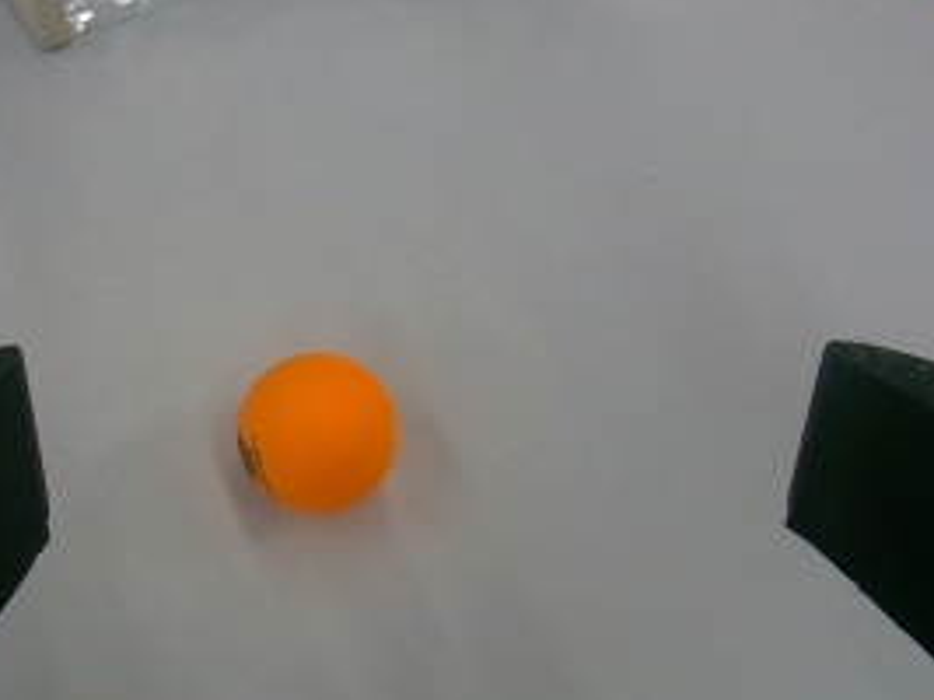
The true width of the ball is 3.8 cm.
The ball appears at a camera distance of 17.6 cm.
